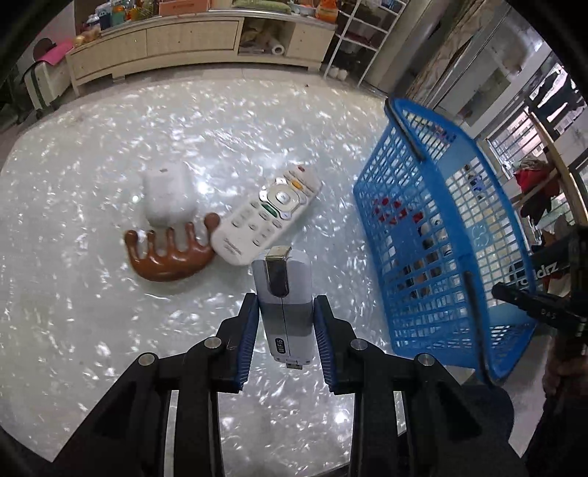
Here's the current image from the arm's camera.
Say the depth of the brown wooden comb. It may not be in the frame, in which case answer "unknown". In this image, the depth of the brown wooden comb is roughly 182 mm.
What distance separates the blue basket located at (437, 228) from the camera? It may not be in the frame, in which case answer "unknown". The camera is separated from the blue basket located at (437, 228) by 155 mm.
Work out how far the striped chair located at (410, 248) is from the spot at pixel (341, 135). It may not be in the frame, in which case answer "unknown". unknown
Any white remote in view? yes
Quick one: depth of the spot at pixel (207, 399)? The spot at pixel (207, 399) lies at roughly 50 mm from the camera.
